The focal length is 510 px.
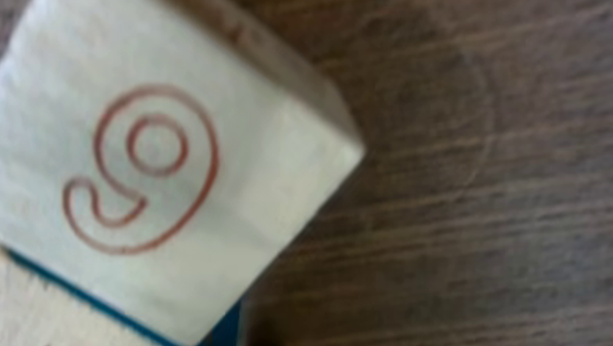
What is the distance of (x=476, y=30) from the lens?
0.07 m

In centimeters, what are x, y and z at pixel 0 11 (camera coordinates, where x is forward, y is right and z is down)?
(6.7, -4.2, -2.2)

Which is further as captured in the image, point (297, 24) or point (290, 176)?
point (297, 24)

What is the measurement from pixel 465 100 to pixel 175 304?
0.05 metres

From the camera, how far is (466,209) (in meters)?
0.08

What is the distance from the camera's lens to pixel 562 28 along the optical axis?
72 millimetres

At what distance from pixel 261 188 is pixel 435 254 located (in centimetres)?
4.5

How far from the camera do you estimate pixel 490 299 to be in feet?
0.29

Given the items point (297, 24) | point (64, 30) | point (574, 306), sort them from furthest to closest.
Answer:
1. point (574, 306)
2. point (297, 24)
3. point (64, 30)

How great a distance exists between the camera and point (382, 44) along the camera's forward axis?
0.07 m

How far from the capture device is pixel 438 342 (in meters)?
0.09

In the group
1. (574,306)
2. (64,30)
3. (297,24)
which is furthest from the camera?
(574,306)

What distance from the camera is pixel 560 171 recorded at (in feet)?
0.26

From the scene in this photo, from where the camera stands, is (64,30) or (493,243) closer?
(64,30)

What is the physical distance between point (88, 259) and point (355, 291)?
0.160 feet

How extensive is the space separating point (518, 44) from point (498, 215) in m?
0.03

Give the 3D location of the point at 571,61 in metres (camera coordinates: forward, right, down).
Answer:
(0.074, 0.037, -0.015)

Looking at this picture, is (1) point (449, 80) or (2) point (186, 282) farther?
(1) point (449, 80)

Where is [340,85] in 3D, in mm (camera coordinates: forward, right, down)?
(73, 5, -12)

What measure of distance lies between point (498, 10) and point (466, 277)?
4.3 cm

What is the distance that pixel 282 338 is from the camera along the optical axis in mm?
89

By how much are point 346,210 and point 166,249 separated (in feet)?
0.12

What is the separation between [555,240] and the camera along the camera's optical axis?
0.09 m
